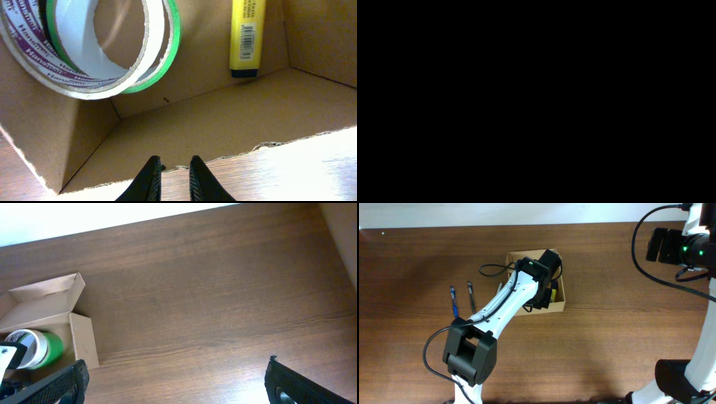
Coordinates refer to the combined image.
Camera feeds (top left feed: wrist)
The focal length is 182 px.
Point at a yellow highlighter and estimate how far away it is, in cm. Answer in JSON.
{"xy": [246, 33], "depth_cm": 15.3}
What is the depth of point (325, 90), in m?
0.122
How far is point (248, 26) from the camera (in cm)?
15.1
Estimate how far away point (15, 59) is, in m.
0.100
